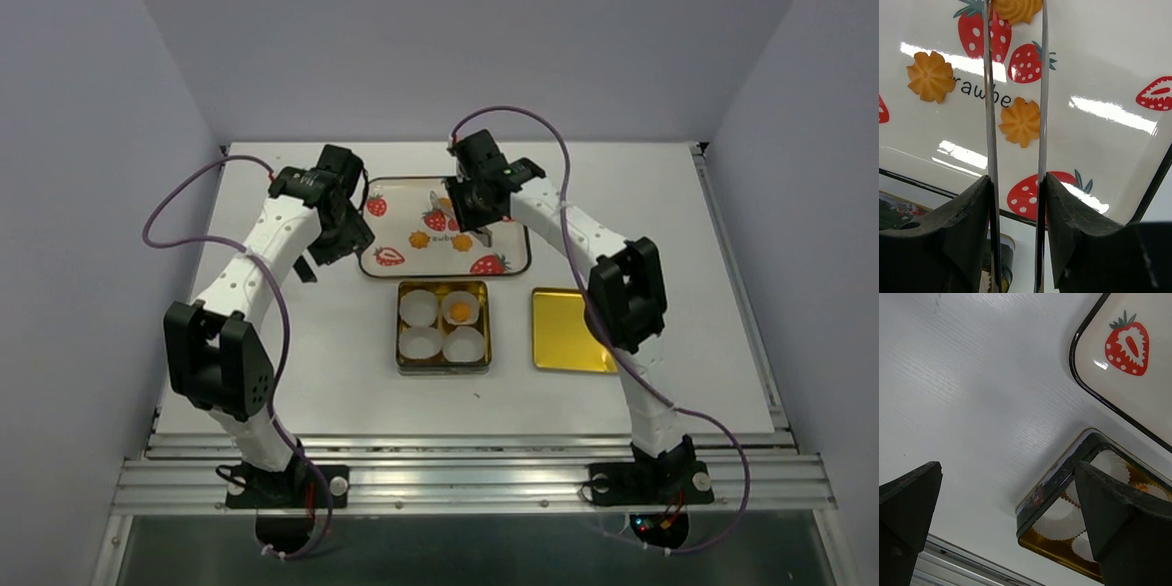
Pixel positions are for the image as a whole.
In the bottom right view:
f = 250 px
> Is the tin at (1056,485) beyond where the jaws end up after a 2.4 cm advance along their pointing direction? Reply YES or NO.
YES
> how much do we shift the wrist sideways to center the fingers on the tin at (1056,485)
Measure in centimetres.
I'd say 5.2 cm to the right.
